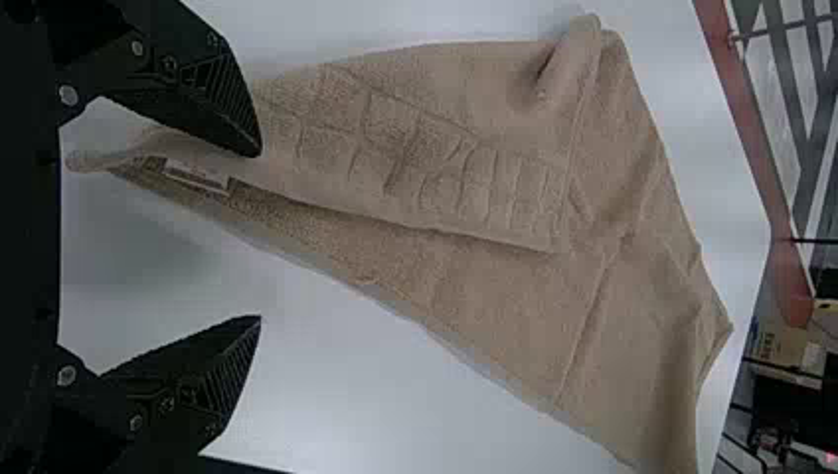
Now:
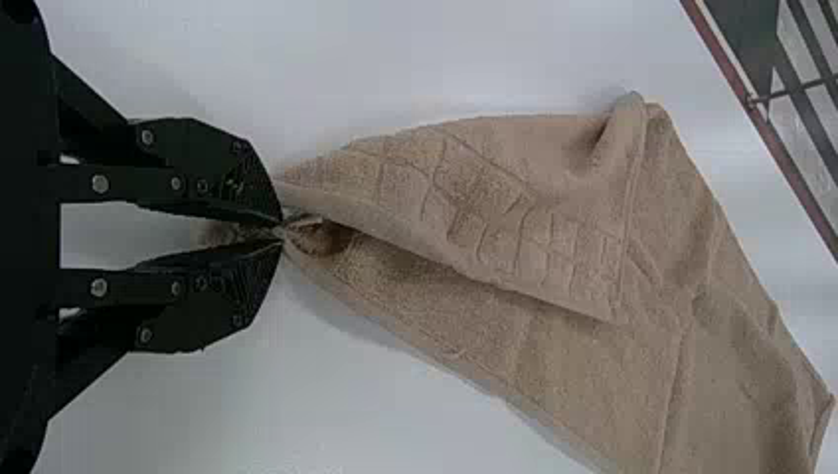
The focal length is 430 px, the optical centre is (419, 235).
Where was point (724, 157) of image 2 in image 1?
[679, 99]
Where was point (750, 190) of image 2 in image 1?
[698, 135]
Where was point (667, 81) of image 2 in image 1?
[634, 13]
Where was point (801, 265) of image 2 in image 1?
[732, 211]
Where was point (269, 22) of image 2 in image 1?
out of view
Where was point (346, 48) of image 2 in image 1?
out of view
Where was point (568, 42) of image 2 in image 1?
out of view
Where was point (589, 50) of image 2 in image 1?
out of view
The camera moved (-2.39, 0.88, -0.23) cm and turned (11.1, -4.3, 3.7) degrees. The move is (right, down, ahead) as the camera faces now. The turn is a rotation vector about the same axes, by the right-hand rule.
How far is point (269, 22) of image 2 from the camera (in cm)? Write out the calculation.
Match in image 1: out of view, so can't triangulate
Depth ≈ 22.5 cm
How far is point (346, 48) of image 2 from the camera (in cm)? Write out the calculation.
Match in image 1: out of view, so can't triangulate
Depth ≈ 24.7 cm
